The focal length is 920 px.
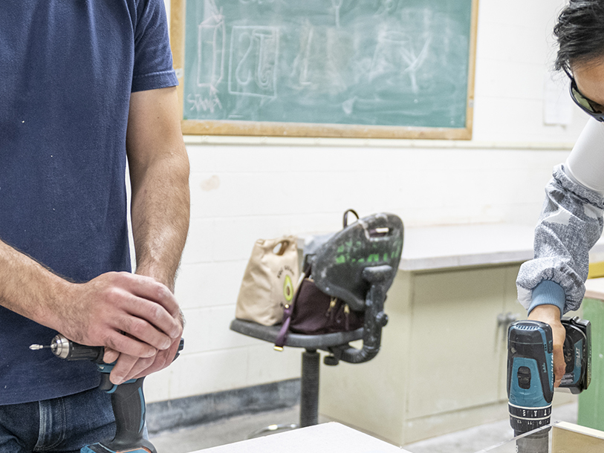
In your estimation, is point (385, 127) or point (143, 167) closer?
point (143, 167)

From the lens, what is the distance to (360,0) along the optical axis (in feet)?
13.3

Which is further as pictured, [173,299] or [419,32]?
[419,32]

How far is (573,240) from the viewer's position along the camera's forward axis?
60.4 inches

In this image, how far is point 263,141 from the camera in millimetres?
3809

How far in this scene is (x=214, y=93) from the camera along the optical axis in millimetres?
3674

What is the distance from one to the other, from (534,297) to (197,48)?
2.39m

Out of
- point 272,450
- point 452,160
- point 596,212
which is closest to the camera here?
point 272,450

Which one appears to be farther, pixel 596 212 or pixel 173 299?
pixel 596 212

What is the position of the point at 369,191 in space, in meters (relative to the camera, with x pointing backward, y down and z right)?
(-4.20, -0.16, 0.30)

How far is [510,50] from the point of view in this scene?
4.76m

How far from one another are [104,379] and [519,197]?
3.91 metres

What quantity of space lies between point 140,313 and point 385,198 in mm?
3238

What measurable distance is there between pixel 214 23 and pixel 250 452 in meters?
2.58

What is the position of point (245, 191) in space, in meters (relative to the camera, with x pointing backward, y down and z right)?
(-3.79, -0.14, -0.23)

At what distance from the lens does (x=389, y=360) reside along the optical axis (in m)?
3.48

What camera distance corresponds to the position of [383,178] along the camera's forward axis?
424 cm

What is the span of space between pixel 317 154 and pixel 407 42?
73 cm

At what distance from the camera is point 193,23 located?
357cm

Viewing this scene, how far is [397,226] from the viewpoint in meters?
2.70

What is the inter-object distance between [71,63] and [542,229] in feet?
2.68

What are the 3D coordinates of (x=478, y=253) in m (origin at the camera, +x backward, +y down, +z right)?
(-3.48, 0.10, 0.66)

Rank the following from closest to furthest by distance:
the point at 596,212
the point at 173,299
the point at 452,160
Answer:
the point at 173,299
the point at 596,212
the point at 452,160
